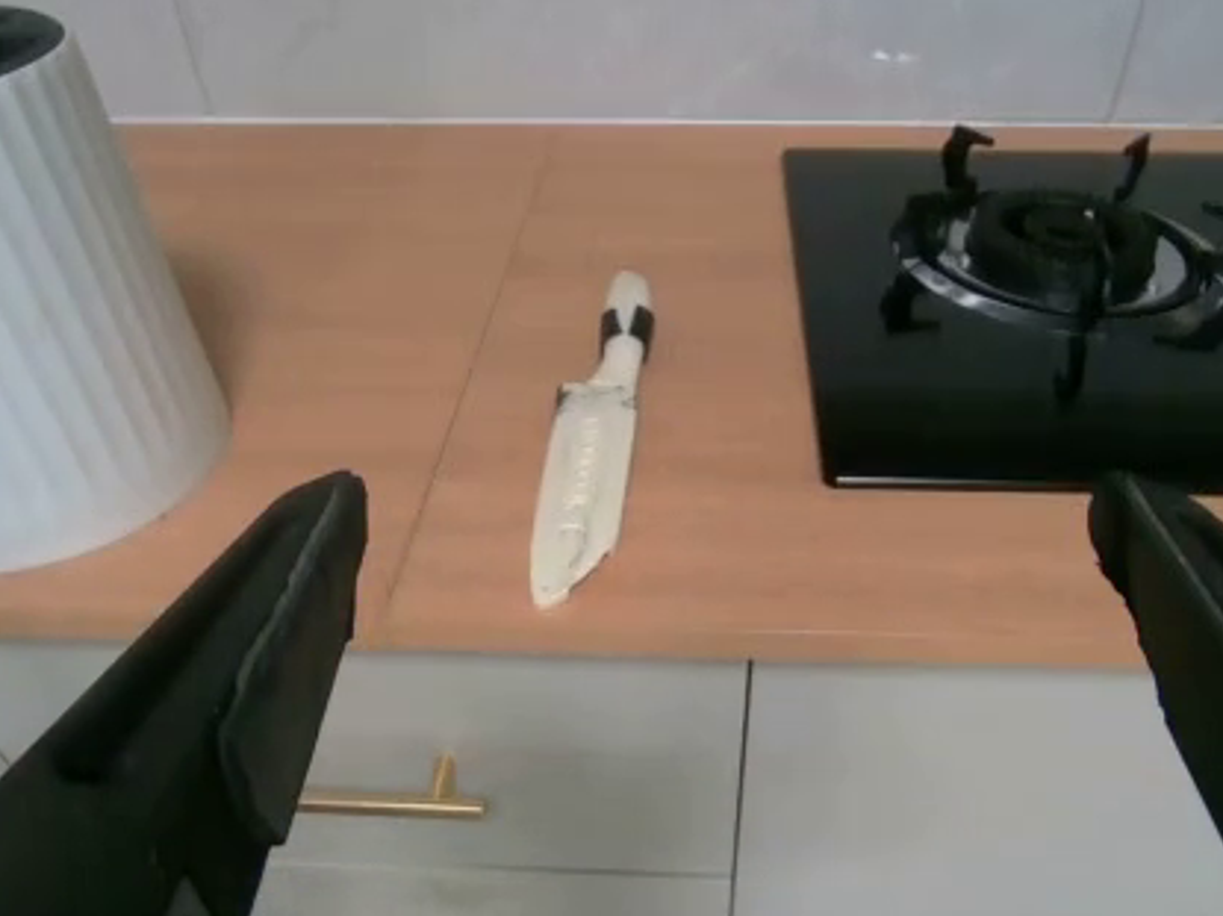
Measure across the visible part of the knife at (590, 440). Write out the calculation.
True size ≈ 4.4 cm
Edges: (549, 434), (630, 447)
Size in pixels = √((630 - 549)² + (447 - 434)²) = 82 px
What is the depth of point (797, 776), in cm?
53.6
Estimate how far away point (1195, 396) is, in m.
0.54
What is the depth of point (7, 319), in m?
0.36
